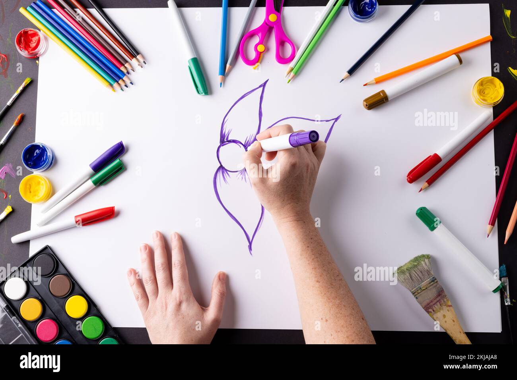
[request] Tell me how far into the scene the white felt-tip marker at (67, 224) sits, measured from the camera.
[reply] 57.1 centimeters.
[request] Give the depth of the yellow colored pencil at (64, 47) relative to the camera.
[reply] 58.4 centimeters.
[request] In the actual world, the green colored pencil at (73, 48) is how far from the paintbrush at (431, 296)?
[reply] 54.8 centimeters.
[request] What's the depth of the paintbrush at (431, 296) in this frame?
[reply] 54.5 centimeters.
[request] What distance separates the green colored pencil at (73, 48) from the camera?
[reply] 58.4 centimeters.
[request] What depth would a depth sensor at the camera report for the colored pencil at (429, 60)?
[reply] 58.1 centimeters.
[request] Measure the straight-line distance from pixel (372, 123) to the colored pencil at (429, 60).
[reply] 11.0 centimeters.
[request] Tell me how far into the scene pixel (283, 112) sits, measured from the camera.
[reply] 57.8 centimeters.
